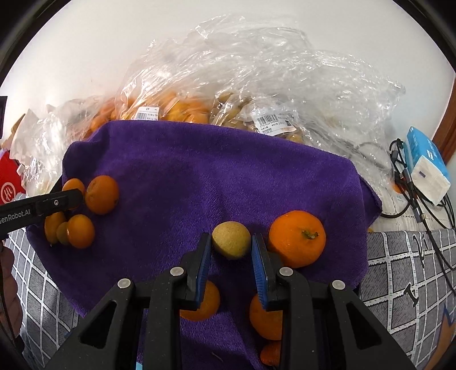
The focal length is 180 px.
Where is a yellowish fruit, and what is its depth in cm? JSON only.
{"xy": [231, 239], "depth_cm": 11.0}
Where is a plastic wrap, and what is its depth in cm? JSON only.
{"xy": [236, 72], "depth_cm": 20.7}
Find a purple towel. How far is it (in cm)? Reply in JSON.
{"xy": [185, 179], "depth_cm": 17.2}
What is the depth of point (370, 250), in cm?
12.3
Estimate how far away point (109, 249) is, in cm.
12.8
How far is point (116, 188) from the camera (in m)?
0.151
